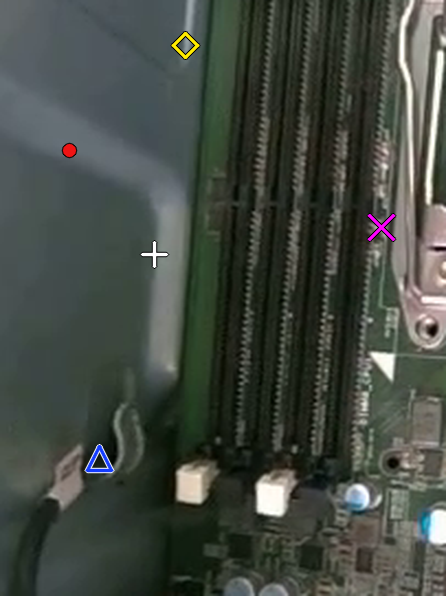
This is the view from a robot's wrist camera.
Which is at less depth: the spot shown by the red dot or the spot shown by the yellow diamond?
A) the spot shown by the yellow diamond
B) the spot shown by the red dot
B)
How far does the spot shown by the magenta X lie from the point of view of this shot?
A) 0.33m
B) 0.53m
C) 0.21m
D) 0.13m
C)
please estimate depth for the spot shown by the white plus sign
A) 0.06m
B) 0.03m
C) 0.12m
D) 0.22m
D)
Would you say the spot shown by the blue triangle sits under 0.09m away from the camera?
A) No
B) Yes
A)
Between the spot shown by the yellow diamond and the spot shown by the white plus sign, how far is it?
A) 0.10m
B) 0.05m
B)
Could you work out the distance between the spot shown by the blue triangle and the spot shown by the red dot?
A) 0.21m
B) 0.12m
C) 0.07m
C)
